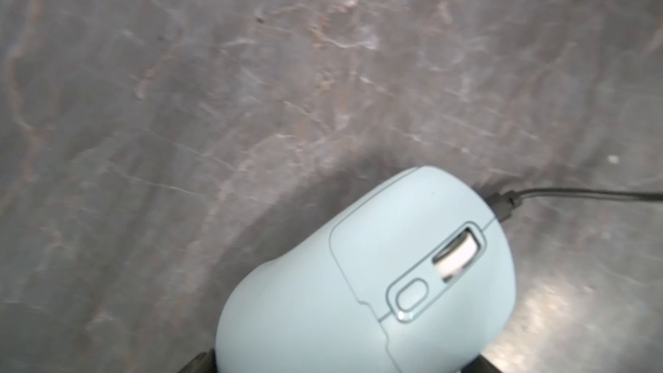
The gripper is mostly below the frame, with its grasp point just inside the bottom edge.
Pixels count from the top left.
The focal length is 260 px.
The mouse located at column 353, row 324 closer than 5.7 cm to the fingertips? Yes
